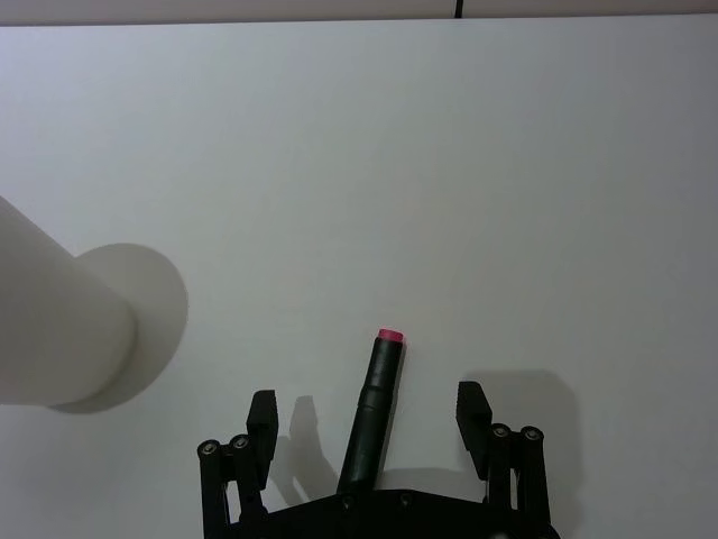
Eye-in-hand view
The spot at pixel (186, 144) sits 0.29 metres from the camera.
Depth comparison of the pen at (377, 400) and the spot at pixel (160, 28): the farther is the spot at pixel (160, 28).
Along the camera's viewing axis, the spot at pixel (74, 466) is 0.22 metres out.
